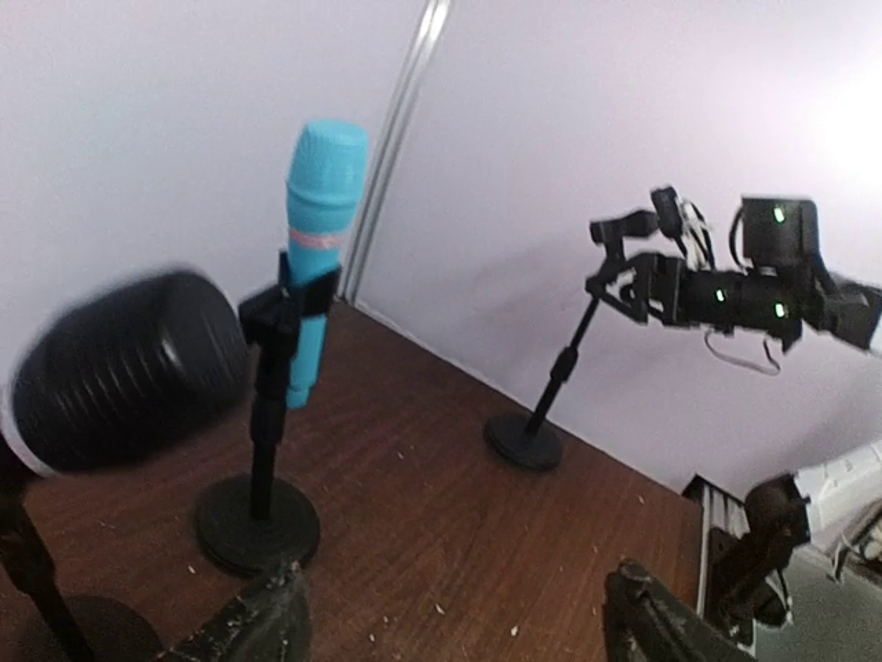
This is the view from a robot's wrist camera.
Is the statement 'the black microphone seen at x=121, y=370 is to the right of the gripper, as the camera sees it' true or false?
false

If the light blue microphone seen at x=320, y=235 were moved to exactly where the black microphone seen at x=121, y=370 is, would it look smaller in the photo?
no

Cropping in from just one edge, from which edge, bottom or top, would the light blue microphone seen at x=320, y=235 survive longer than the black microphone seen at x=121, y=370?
bottom

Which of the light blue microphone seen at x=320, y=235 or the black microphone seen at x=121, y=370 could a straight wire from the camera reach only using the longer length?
the light blue microphone

